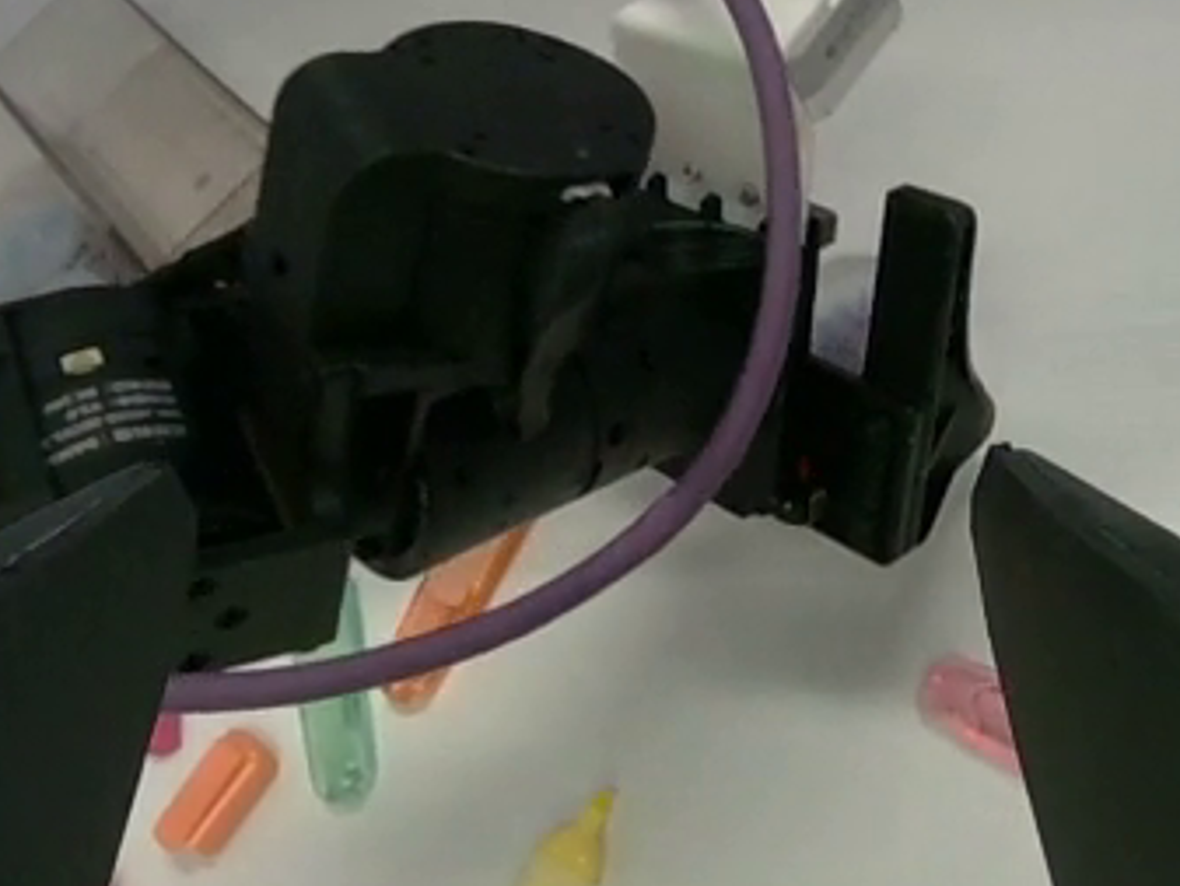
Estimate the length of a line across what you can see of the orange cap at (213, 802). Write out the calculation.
Actual size: about 4.6 cm
Endpoints: (178, 853), (259, 739)
Apparent size = sqrt((259 - 178)^2 + (853 - 739)^2) = 140 px
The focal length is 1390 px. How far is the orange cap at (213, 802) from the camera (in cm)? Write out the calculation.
Distance from the camera = focal length * actual size / apparent size = 1390 * 4.6 / 140 = 45.7 cm
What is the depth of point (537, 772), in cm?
44.9
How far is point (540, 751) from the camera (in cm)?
45.2
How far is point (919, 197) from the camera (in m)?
0.337
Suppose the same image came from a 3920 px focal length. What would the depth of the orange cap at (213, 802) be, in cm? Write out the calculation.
Distance from the camera = focal length * actual size / apparent size = 3920 * 4.6 / 140 = 128.8 cm
